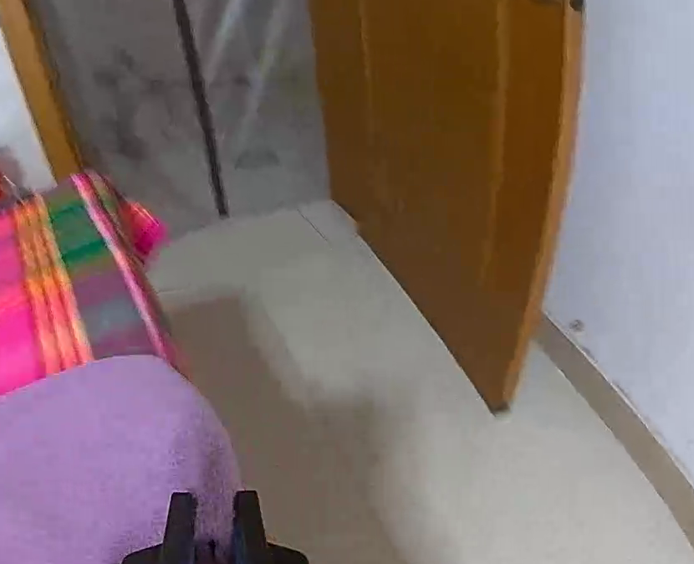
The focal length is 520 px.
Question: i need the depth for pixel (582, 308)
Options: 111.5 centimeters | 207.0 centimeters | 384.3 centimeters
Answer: 111.5 centimeters

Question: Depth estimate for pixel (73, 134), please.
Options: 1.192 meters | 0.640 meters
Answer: 1.192 meters

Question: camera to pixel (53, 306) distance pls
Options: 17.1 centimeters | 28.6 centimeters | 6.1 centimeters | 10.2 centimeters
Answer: 28.6 centimeters

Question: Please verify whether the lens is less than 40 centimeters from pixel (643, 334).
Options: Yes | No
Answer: No

